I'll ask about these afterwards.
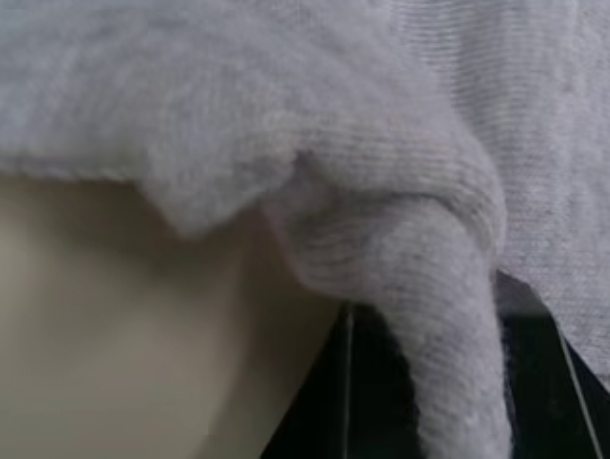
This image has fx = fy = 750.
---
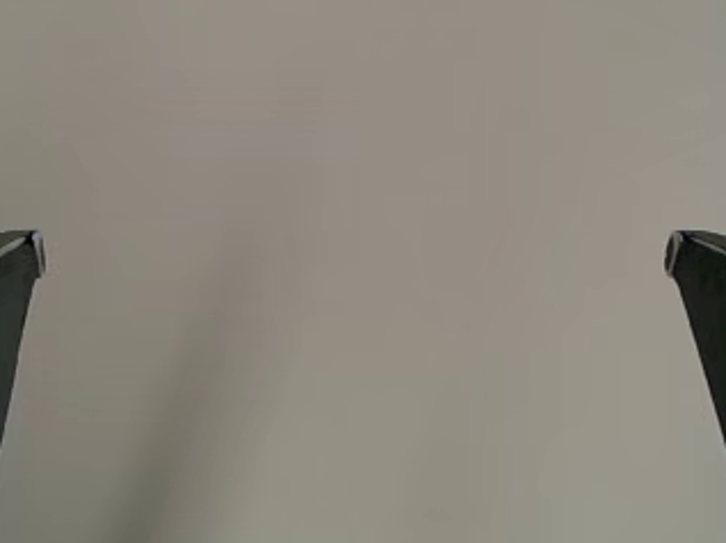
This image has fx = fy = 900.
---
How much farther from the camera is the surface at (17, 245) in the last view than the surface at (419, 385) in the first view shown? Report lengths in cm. 3.3
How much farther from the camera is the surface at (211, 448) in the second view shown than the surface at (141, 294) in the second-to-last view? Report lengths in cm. 11.0
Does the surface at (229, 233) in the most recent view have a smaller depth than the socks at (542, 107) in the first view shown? no
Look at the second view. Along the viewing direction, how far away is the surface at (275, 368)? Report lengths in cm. 22.1
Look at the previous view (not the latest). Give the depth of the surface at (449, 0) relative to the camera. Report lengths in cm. 10.2
